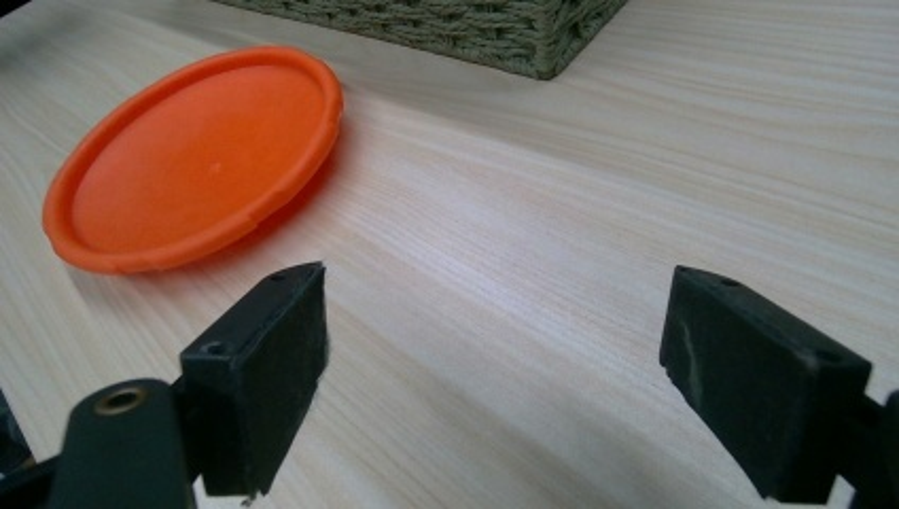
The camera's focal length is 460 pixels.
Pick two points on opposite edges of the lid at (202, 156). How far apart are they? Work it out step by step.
Actual size ≈ 14.4 cm
Endpoints: (53, 246), (333, 78)
Apparent size = √((333 − 53)² + (246 − 78)²) = 327 px
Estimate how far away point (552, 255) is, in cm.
16.4
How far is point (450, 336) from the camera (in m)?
0.155
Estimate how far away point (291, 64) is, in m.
0.248
